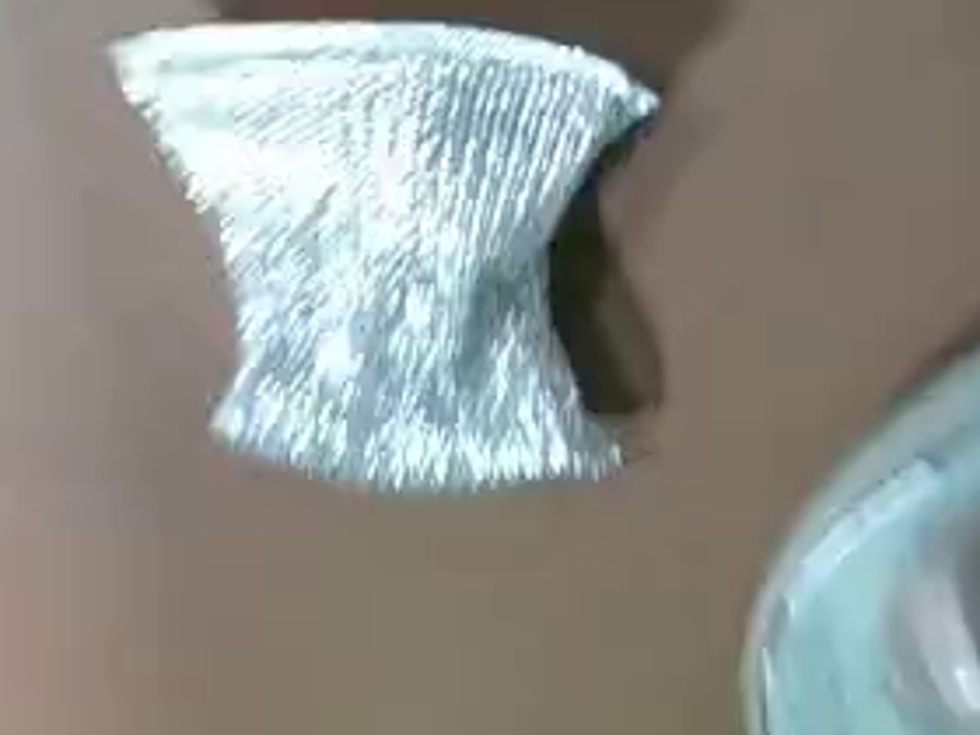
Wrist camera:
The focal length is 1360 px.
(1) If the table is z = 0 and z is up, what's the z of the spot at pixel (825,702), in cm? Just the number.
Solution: 6.7
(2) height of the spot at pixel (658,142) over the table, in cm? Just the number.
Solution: 0.0
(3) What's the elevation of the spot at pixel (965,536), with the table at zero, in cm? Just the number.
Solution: 6.0
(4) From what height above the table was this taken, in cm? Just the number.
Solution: 21.1
